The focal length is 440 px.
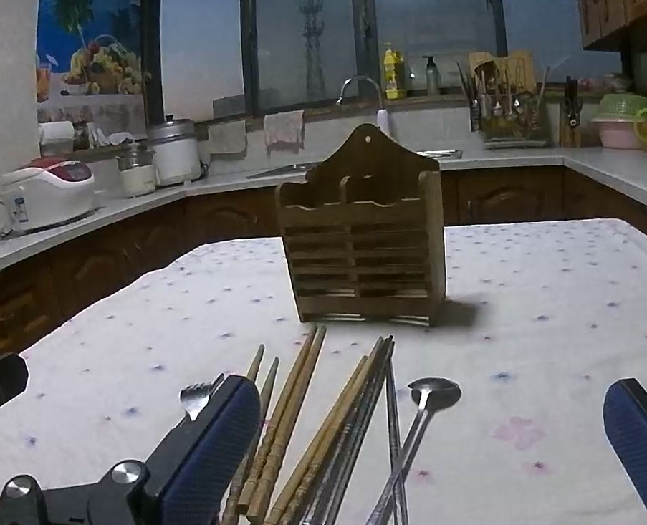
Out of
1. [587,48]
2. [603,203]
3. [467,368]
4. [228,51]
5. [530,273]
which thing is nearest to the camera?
[467,368]

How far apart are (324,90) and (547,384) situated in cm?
212.3

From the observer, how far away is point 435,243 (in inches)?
15.50

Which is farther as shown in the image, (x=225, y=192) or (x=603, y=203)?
(x=225, y=192)

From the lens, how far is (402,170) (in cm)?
42.3

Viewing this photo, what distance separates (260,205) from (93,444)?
1.40m

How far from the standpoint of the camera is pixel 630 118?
1313 millimetres

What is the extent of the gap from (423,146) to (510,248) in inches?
56.24

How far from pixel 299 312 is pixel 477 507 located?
0.29 m

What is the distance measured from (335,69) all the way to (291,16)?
16.25 inches

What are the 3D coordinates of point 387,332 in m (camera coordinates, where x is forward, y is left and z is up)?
(0.393, -0.057, -0.063)

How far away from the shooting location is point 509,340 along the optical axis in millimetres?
334

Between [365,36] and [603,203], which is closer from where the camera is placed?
[603,203]

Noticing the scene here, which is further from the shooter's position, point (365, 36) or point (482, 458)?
point (365, 36)

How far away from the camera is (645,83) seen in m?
1.48

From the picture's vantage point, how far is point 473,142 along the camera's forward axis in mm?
1810

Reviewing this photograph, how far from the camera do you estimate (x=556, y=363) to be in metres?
0.29

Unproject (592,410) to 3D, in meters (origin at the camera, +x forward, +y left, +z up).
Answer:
(0.226, -0.162, -0.095)

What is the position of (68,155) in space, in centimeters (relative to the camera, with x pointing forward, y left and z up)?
(172.9, 119.2, 46.2)

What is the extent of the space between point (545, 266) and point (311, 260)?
281 mm

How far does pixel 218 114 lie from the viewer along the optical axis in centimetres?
235.6

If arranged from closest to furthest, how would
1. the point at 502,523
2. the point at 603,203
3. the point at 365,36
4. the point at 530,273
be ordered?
1. the point at 502,523
2. the point at 530,273
3. the point at 603,203
4. the point at 365,36

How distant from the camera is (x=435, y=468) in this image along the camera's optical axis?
220 mm
